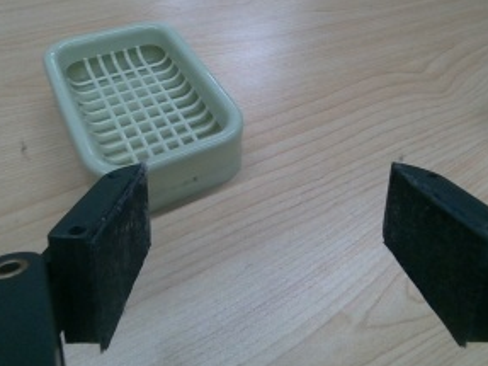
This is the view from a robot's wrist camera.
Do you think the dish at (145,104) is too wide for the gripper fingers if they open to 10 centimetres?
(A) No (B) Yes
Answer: A
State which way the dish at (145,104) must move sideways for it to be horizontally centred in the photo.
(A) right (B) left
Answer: A
